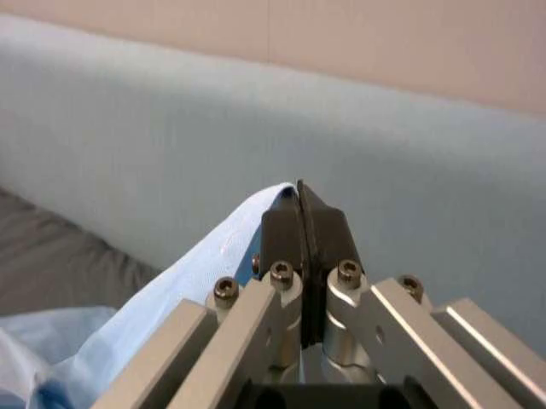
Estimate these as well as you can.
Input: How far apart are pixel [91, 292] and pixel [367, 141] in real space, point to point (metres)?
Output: 0.635m
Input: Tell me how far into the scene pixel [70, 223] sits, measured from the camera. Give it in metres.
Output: 0.792m
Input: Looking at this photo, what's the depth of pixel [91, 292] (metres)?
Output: 0.628m
